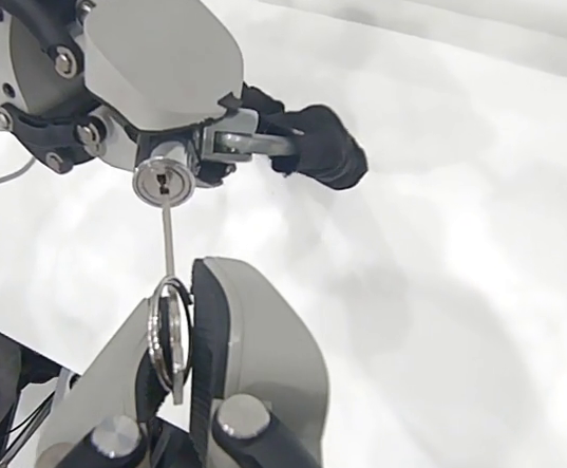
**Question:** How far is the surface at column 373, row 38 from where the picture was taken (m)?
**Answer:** around 0.407 metres

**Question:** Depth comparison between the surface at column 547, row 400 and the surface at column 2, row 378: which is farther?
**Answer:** the surface at column 2, row 378

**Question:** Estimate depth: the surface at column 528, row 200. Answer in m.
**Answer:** around 0.386 metres

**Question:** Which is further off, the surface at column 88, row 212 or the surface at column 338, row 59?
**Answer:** the surface at column 88, row 212

